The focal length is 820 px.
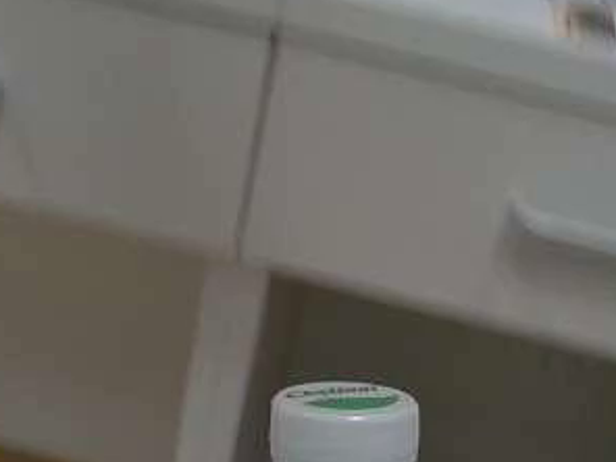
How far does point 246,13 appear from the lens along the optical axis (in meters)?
0.416

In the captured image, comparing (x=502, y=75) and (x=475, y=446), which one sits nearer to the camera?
(x=502, y=75)

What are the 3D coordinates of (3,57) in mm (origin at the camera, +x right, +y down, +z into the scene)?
(-159, -89, 436)

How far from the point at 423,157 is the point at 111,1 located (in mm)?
174

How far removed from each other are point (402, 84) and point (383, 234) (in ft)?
0.253

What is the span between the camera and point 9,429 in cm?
110.3

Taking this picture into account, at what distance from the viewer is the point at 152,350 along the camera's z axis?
1039mm

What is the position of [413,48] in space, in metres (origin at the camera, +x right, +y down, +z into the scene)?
(0.050, -0.087, 0.410)

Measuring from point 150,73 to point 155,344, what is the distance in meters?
0.659

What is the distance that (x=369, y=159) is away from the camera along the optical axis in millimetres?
429

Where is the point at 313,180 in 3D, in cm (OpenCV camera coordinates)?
(0.2, -2.6, 43.7)

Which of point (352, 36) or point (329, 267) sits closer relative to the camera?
point (352, 36)

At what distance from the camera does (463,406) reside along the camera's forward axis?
98.3 cm

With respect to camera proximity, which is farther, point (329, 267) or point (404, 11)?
point (329, 267)

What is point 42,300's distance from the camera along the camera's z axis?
103.6cm

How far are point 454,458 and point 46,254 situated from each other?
572 mm

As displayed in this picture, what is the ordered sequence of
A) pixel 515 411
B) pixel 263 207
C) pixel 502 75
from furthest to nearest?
pixel 515 411
pixel 263 207
pixel 502 75

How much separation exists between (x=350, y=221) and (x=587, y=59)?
0.139 meters

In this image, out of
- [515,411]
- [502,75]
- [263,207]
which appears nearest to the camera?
[502,75]

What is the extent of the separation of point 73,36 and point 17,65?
0.036 meters

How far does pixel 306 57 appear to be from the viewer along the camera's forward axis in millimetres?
419

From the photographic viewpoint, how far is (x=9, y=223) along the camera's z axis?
1.014 m

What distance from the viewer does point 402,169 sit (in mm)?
429
